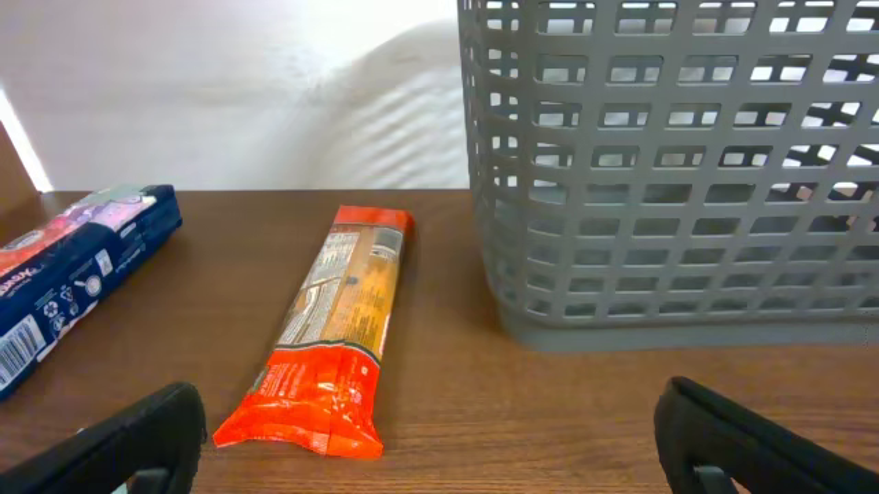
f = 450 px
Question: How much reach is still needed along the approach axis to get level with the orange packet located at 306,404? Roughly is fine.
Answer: Around 0.12 metres forward.

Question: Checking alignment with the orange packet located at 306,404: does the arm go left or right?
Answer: Looks like left.

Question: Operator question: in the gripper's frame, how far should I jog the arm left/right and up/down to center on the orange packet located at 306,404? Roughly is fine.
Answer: It's 0.08 metres left and 0.13 metres down in the gripper's frame.

